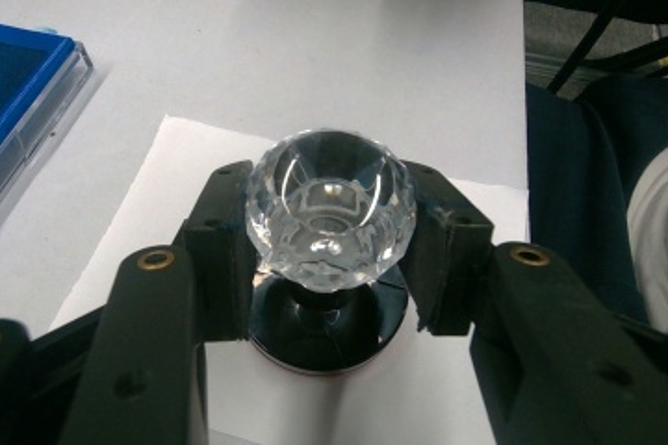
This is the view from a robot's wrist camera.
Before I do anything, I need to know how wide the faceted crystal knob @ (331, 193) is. 1.4 in
